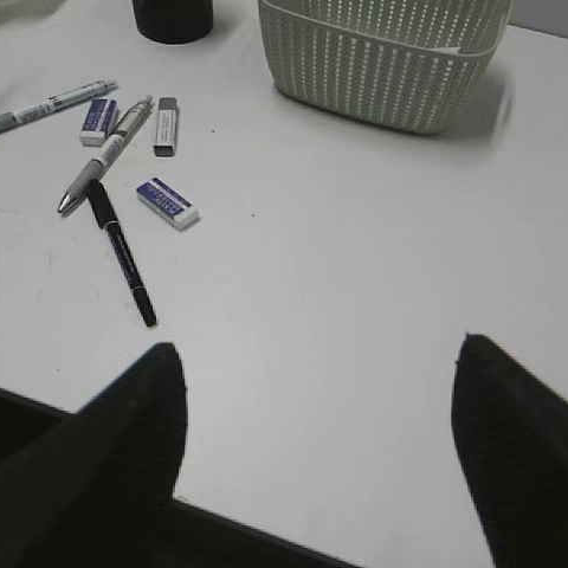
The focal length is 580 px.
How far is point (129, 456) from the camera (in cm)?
8.8
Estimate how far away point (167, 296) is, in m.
0.39
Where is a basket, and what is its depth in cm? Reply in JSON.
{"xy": [380, 60], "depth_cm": 45.6}
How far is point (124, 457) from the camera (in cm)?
8.6
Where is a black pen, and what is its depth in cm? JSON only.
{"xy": [123, 262], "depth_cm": 39.5}
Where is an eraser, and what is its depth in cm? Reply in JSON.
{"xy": [167, 201], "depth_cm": 42.7}
